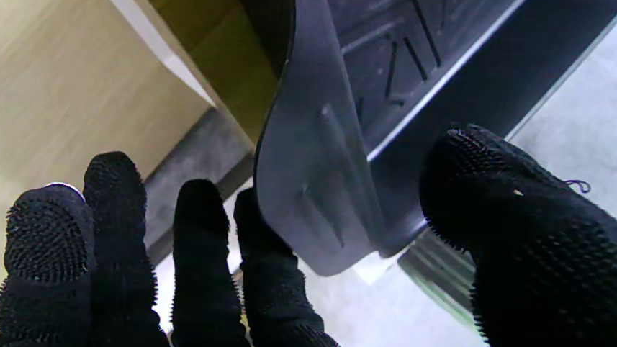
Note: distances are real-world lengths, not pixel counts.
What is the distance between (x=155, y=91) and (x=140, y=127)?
1.41 inches

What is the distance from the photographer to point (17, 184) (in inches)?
10.72

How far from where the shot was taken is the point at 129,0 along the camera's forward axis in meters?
0.26

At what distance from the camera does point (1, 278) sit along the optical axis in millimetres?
309

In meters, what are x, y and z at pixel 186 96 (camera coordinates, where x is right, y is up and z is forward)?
(-0.113, 0.071, 0.348)

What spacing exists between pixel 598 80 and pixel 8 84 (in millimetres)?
385

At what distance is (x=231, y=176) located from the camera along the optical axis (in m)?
0.34

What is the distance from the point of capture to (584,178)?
0.887ft

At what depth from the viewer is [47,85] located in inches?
9.79

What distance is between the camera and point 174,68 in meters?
0.32

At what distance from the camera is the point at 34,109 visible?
0.827ft

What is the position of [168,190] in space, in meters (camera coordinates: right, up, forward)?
(-0.134, -0.017, 0.362)

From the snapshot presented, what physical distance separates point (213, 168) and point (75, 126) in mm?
124

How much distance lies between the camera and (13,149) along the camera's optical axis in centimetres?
25.5

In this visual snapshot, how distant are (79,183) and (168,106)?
10.3cm

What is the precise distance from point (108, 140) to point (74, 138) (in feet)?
0.10

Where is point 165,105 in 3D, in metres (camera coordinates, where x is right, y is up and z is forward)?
(-0.129, 0.061, 0.336)
